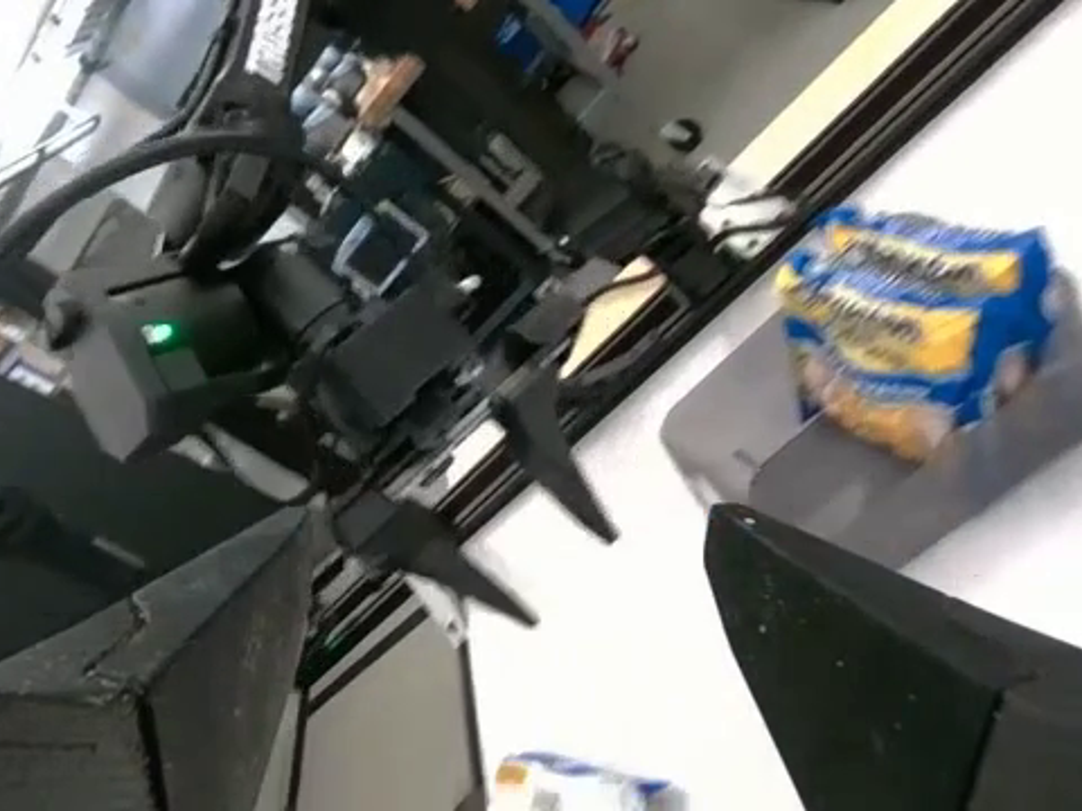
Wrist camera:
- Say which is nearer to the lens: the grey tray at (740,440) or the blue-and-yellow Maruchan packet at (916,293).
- the blue-and-yellow Maruchan packet
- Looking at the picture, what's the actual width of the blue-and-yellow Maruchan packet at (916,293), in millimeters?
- around 130 millimeters
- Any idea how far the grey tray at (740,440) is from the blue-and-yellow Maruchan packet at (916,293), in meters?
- around 0.159 meters
